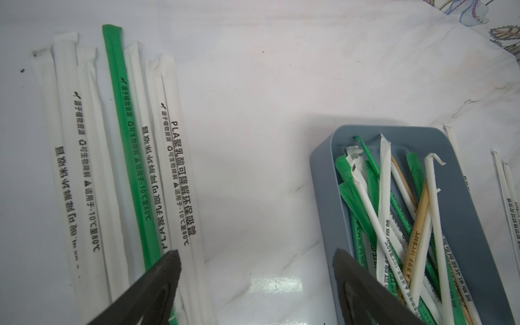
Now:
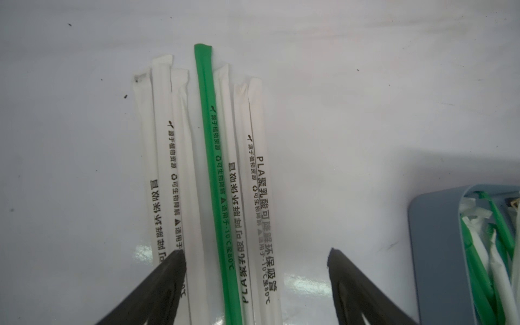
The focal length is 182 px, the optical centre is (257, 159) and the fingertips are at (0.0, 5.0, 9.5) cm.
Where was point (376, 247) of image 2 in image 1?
[286, 190]
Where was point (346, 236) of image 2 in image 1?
[259, 184]
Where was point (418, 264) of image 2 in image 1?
[318, 199]
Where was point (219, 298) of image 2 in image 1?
[137, 247]
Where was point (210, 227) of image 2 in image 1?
[125, 185]
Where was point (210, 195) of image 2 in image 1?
[123, 157]
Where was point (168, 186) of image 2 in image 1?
[76, 151]
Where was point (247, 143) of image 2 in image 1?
[160, 110]
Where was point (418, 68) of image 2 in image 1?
[312, 52]
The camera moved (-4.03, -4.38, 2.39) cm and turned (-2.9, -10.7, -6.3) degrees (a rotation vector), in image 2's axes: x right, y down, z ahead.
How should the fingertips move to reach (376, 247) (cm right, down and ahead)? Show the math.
In image 1: (286, 190)
Lens distortion: small
With the camera's turn undone = (286, 190) rotated by (2.9, 10.7, 6.3) degrees = (319, 187)
Parallax in y = 187 - 247 = -60 px
Pixels from centre = 187 - 159 = 28 px
Depth = (focal length × move down - pixels from centre × move ahead) / parallax = (182 × (-4.38) - 28 × 2.39) / (-60) = (-797.16 - 66.92) / (-60) = -864.08 / (-60) = 14.4 cm
Right of the camera ≈ 9.4 cm
Down from the camera ≈ 6.5 cm
Offset = (right, down, depth) - fingertips = (9.4, 6.5, 14.4) - (0.0, 5.0, 9.5) = (9.4, 1.5, 4.9) cm
Between the fingers? no
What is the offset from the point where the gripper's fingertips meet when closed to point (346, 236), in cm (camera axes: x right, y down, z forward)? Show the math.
In image 1: (259, 184)
Lens distortion: small
With the camera's turn undone = (259, 184) rotated by (2.9, 10.7, 6.3) degrees = (291, 177)
Parallax in y = 177 - 236 = -59 px
Pixels from centre = 177 - 159 = 18 px
Depth = (focal length × move down - pixels from centre × move ahead) / parallax = (182 × (-4.38) - 18 × 2.39) / (-59) = (-797.16 - 43.02) / (-59) = -840.18 / (-59) = 14.2 cm
Right of the camera ≈ 6.9 cm
Down from the camera ≈ 5.6 cm
Offset = (right, down, depth) - fingertips = (6.9, 5.6, 14.2) - (0.0, 5.0, 9.5) = (6.9, 0.6, 4.7) cm
Between the fingers? no
